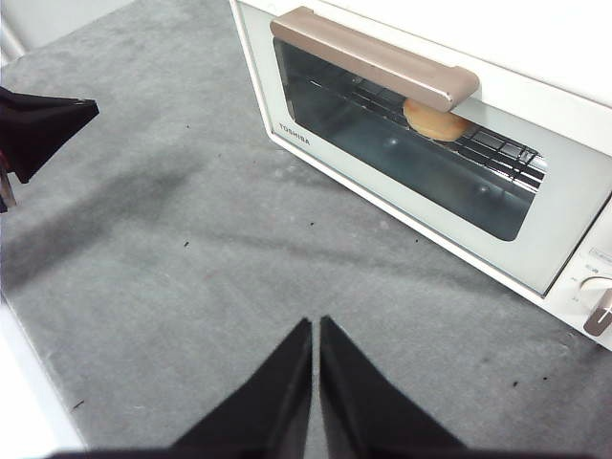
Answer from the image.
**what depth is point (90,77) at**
Approximately 0.608 m.

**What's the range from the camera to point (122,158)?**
Point (122,158) sits about 0.502 m away.

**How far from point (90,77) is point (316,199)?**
It's about 0.404 m.

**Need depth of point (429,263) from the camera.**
The depth is 0.376 m.

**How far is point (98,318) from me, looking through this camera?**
Somewhere near 0.382 m.

